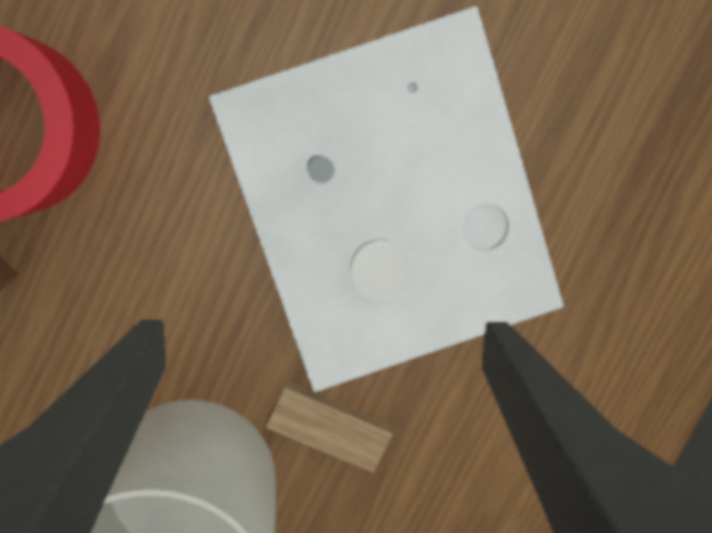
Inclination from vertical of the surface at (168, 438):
2°
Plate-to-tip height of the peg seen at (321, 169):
0.061 m
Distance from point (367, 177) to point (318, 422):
0.153 m
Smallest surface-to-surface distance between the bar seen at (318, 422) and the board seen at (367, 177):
0.004 m
